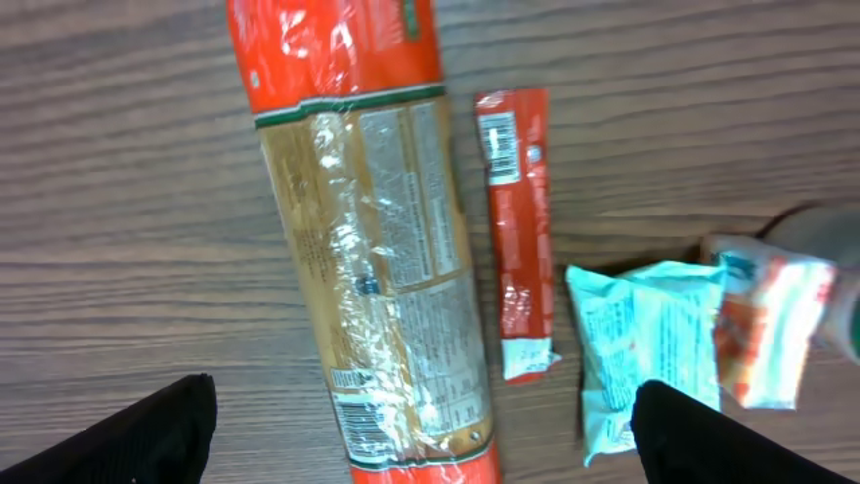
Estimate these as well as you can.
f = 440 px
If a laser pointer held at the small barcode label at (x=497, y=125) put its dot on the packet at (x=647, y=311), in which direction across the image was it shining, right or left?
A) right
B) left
A) right
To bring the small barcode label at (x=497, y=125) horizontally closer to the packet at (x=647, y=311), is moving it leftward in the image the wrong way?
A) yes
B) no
A) yes
